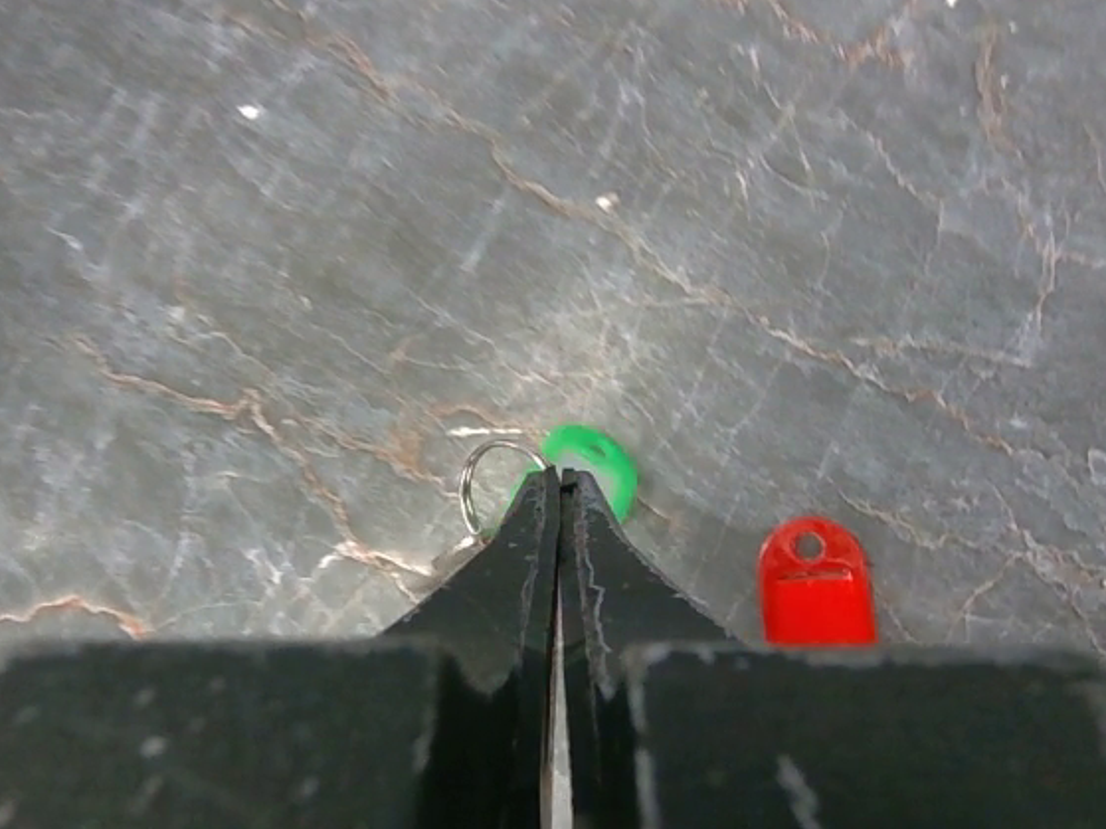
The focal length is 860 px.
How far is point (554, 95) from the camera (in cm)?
21.1
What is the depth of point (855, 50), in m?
0.194
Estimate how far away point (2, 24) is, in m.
0.261
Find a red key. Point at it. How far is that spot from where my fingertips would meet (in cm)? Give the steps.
Where the fingertips would meet: pixel (560, 489), depth ~ 15.0 cm
Red key: pixel (816, 588), depth ~ 17.7 cm
Ahead = object depth - fingertip depth = 17.7 - 15.0 = 2.7 cm
Right of the fingertips ~ 5.3 cm
Down from the fingertips ~ 2.4 cm
Distance = sqrt(ahead**2 + right**2 + down**2) = sqrt(2.7**2 + 5.3**2 + 2.4**2) = 6.4 cm
